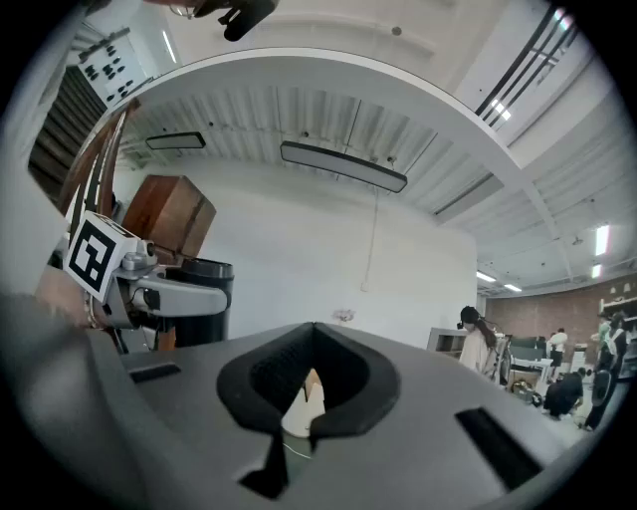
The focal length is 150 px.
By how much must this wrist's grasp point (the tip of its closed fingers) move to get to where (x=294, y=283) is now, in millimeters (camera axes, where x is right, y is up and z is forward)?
(-231, -275, 1394)

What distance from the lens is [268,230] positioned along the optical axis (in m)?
1.639

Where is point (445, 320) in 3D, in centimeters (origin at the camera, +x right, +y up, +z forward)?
(164.4, -88.8, 148.6)

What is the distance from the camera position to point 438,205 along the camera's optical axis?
171.3 centimetres

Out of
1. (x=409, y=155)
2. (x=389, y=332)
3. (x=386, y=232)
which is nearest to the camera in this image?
(x=409, y=155)

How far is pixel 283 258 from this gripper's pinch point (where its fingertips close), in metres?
1.501

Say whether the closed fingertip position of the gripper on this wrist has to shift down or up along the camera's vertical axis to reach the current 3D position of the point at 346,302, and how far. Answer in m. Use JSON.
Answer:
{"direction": "down", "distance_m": 0.473}

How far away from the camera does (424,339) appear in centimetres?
141.2

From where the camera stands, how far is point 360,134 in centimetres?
121.1

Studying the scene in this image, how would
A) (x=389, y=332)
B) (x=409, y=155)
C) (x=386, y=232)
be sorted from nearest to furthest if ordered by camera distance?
(x=409, y=155)
(x=389, y=332)
(x=386, y=232)

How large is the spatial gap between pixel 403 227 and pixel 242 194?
212.8 cm

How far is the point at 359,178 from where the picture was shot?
1.319 m

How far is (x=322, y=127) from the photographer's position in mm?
1248

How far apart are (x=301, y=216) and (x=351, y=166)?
0.786 metres

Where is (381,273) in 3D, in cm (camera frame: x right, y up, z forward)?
(72.0, -24.9, 160.0)

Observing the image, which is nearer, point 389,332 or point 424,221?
point 389,332

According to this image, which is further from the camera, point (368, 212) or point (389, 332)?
point (368, 212)

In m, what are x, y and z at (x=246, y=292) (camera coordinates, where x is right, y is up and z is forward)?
(-0.731, -0.423, 1.434)

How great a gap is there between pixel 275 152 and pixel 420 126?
5.348ft

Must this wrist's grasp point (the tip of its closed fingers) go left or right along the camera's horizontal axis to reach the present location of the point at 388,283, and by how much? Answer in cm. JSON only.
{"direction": "right", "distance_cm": 80.5}

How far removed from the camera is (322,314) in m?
1.435

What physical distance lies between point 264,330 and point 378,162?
2138mm

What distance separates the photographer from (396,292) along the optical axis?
1551mm

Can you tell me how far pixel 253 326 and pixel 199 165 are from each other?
2.528 metres

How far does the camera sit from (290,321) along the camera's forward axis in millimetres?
1393

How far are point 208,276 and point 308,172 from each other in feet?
6.825
